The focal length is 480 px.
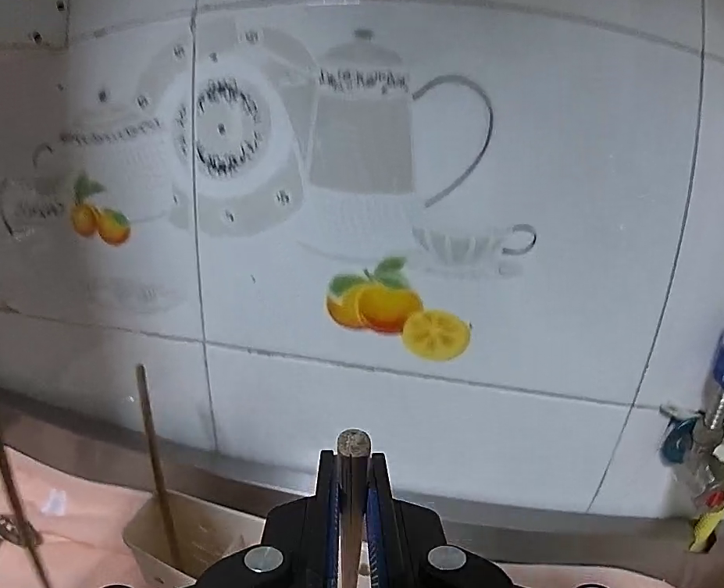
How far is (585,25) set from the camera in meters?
0.232

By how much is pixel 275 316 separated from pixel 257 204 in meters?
0.081

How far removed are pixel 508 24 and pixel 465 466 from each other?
31.3 centimetres

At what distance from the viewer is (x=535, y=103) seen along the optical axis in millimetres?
256

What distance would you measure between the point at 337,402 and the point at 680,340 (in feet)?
0.847

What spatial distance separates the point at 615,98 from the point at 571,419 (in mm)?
223

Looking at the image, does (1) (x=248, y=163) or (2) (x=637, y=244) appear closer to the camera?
(2) (x=637, y=244)

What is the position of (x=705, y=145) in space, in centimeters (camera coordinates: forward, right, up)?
(23.7, 21.6, 10.0)

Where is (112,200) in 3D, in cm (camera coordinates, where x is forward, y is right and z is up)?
(33.4, -19.3, 7.7)

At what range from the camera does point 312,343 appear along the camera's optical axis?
1.120 feet

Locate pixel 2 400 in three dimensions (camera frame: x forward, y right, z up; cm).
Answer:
(42.9, -41.2, -11.0)

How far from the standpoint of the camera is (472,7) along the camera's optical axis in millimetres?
244

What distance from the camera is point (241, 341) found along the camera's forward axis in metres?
0.354

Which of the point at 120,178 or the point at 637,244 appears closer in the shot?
the point at 637,244

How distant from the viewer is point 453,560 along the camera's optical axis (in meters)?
0.073

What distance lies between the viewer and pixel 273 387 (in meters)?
0.363

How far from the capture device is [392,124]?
279 millimetres

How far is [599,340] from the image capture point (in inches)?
11.65

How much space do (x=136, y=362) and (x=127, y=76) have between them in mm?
240

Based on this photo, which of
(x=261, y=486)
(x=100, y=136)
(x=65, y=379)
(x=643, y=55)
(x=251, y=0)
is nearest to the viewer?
(x=643, y=55)

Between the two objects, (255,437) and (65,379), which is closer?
(255,437)

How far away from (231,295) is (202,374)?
7.9 centimetres

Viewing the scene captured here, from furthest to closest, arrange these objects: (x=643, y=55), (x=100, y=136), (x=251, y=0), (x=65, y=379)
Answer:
(x=65, y=379) > (x=100, y=136) > (x=251, y=0) > (x=643, y=55)
